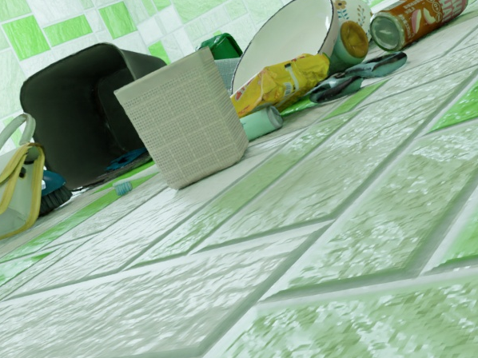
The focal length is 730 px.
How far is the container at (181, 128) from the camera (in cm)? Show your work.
Endpoints: (160, 68), (211, 174)
True size ≈ 11.5 cm
Apparent size = √((211 − 160)² + (174 − 68)²) = 118 px
Distance = focal length × true size ÷ apparent size = 730 × 11.5 ÷ 118 = 71.1 cm
